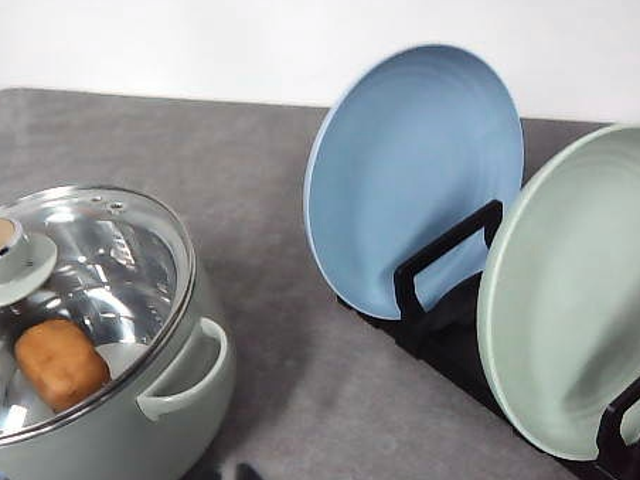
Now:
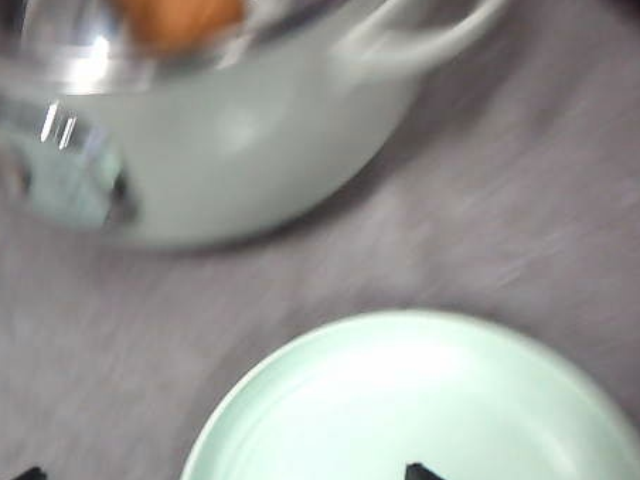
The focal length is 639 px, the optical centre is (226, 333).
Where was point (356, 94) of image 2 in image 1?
[167, 418]
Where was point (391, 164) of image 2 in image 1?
[231, 444]
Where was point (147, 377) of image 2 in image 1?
out of view
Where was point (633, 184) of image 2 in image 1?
[392, 437]
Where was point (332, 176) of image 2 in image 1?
[175, 464]
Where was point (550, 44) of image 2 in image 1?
[329, 348]
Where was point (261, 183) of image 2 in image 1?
[119, 479]
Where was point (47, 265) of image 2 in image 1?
out of view
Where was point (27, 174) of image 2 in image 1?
out of view
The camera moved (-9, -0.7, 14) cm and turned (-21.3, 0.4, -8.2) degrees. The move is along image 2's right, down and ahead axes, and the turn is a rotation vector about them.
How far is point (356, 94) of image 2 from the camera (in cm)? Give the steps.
Match in image 1: (167, 418)
Lens distortion: small
Without the rotation = (167, 418) rotated by (21.3, -0.4, 8.2) degrees = (167, 168)
Disparity in x = 167 - 356 = -189 px
Pixels from centre = 167 - 226 = -59 px
Depth = (focal length * move right - pixels from centre * move ahead) / disparity = (639 * (-9) - (-59) * 14) / (-189) = (-5751 - (-826)) / (-189) = -4925 / (-189) = 26.1 cm
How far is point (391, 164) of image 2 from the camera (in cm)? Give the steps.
Match in image 1: (231, 444)
Lens distortion: small
Without the rotation = (231, 444) rotated by (21.3, -0.4, 8.2) degrees = (228, 204)
Disparity in x = 228 - 391 = -163 px
Pixels from centre = 228 - 226 = 2 px
Depth = (focal length * move right - pixels from centre * move ahead) / disparity = (639 * (-9) - 2 * 14) / (-163) = (-5751 - 28) / (-163) = -5779 / (-163) = 35.5 cm
